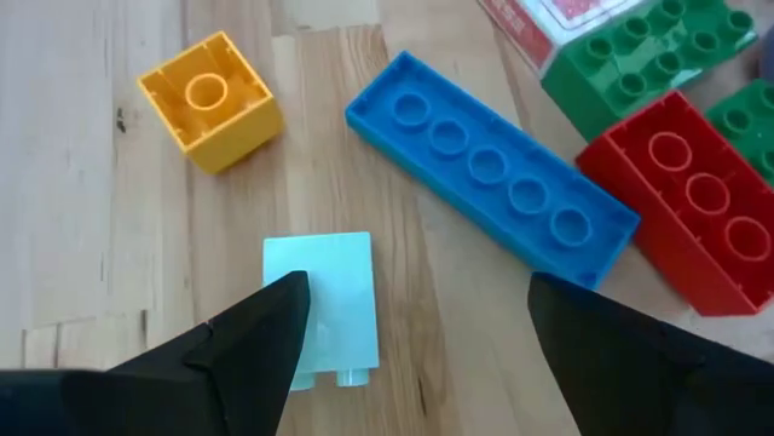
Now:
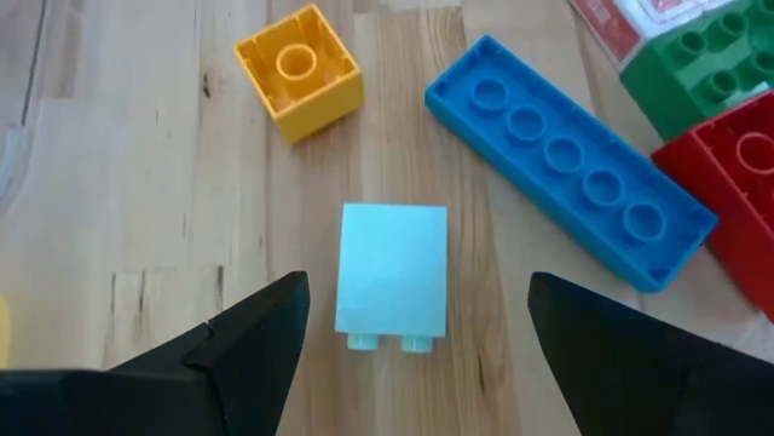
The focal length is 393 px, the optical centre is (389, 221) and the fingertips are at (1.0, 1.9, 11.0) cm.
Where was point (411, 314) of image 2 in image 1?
[343, 348]
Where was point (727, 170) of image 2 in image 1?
[641, 170]
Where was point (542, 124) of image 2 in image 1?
[464, 136]
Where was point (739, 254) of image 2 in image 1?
[664, 251]
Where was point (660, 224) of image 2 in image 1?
[586, 228]
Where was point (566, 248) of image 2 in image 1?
[499, 259]
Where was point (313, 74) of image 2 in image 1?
[224, 103]
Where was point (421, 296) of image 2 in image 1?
[351, 328]
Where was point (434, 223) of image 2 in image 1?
[360, 249]
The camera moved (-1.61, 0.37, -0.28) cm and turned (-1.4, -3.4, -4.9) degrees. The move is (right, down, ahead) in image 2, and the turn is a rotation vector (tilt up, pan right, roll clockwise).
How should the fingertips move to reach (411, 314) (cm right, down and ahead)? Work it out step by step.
In image 1: (343, 348)
Lens distortion: small
Corrected for the turn = (343, 348) rotated by (1.4, 3.4, 4.9) degrees = (357, 333)
Parallax in x = 357 - 411 = -54 px
Pixels from centre = 357 - 389 = -32 px
Depth = (focal length · move right - pixels from centre · move ahead) / parallax = (393 · (-1.61) - (-32) · (-0.28)) / (-54) = (-632.73 - 8.96) / (-54) = -641.69 / (-54) = 11.9 cm
Right of the camera = (x - centre x) · depth / focal length = (411 - 389) · 11.9 / 393 = 0.7 cm
Down from the camera = (y - centre y) · depth / focal length = (314 - 221) · 11.9 / 393 = 2.8 cm
Offset = (right, down, depth) - fingertips = (0.7, 2.8, 11.9) - (1.0, 1.9, 11.0) = (-0.3, 0.9, 0.9) cm
Between the fingers? maybe
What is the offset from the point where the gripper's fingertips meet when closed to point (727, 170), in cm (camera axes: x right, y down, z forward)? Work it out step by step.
In image 1: (641, 170)
Lens distortion: small
Corrected for the turn = (641, 170) rotated by (1.4, 3.4, 4.9) degrees = (680, 182)
Parallax in x = 680 - 727 = -47 px
Pixels from centre = 680 - 389 = 291 px
Depth = (focal length · move right - pixels from centre · move ahead) / parallax = (393 · (-1.61) - 291 · (-0.28)) / (-47) = (-632.73 - (-81.48)) / (-47) = -551.25 / (-47) = 11.7 cm
Right of the camera ≈ 10.2 cm
Down from the camera ≈ -1.6 cm
Offset = (right, down, depth) - fingertips = (10.2, -1.6, 11.7) - (1.0, 1.9, 11.0) = (9.2, -3.5, 0.7) cm
Between the fingers? no
